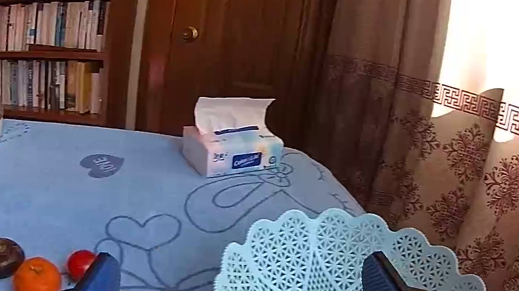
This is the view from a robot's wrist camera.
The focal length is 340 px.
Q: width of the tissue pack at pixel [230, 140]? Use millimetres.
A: Looks like 142mm.
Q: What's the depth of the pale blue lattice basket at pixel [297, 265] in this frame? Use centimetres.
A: About 28cm.
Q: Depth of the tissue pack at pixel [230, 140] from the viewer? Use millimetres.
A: 464mm from the camera.
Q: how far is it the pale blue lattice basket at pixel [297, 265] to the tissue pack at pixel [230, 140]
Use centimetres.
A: I get 23cm.
